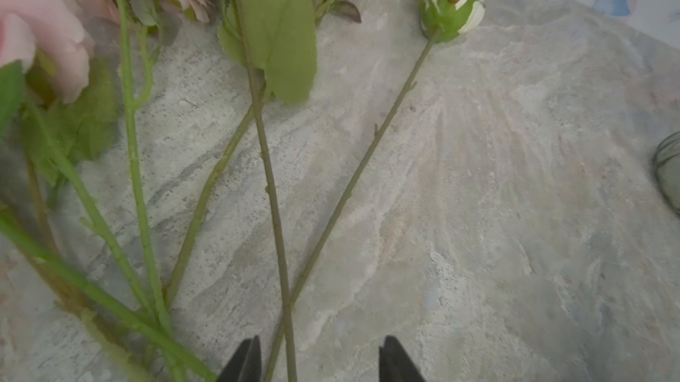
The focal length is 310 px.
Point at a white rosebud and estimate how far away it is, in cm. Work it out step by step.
Location: (452, 3)
Edge pixels: (420, 4), (483, 4)
Size in pixels = 483 − 420 = 63 px
Real size ≈ 5.4 cm
Distance = focal length × real size ÷ size in pixels = 310 × 5.4 ÷ 63 = 26.6 cm
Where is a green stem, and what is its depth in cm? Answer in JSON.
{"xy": [408, 84], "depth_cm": 23.4}
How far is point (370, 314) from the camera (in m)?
0.189
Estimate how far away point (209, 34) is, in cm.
21.9
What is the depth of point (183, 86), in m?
0.201
